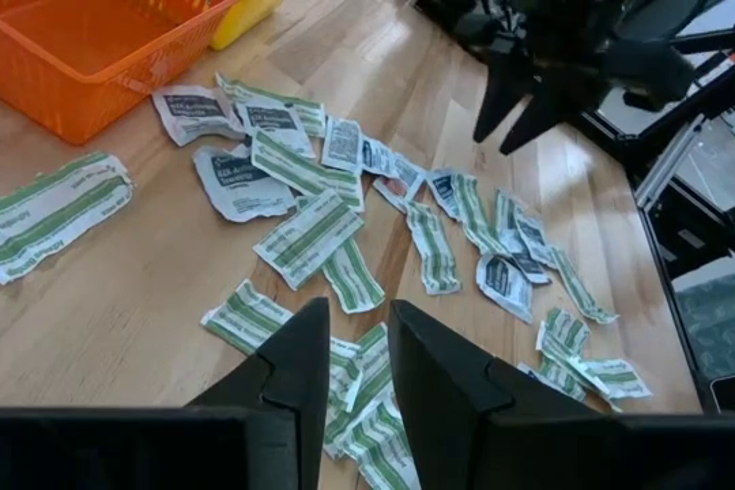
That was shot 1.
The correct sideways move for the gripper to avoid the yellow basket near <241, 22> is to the right.
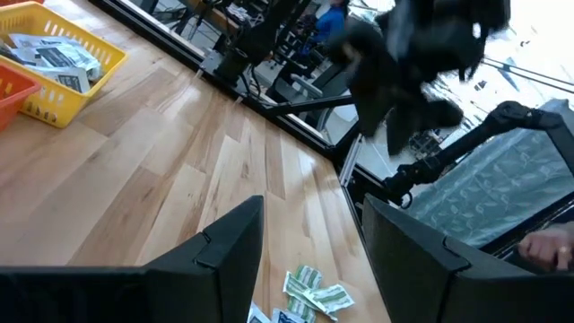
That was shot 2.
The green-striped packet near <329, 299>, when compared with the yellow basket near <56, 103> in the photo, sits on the right.
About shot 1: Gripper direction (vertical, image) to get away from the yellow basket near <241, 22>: down.
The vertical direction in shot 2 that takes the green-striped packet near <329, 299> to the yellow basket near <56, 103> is up.
